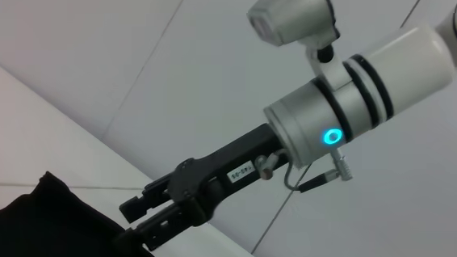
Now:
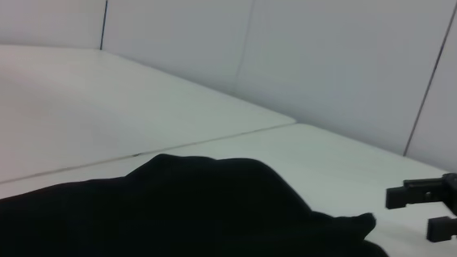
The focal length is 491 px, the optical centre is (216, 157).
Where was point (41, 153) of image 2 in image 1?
out of view
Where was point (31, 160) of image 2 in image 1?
out of view
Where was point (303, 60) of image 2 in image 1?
[180, 125]
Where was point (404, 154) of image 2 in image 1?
[250, 250]
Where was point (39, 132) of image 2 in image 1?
out of view
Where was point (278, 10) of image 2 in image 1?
[168, 68]
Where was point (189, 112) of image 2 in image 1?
[38, 143]
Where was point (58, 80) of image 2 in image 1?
out of view
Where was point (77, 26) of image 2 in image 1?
out of view
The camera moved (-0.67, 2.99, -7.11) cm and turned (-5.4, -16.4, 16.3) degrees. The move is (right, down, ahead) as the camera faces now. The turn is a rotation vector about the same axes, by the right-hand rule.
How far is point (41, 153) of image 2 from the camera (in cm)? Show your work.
In image 1: out of view, so can't triangulate
Depth by eye ≈ 51.6 cm
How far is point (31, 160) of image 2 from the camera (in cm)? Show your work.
In image 1: out of view, so can't triangulate
Depth by eye ≈ 49.3 cm
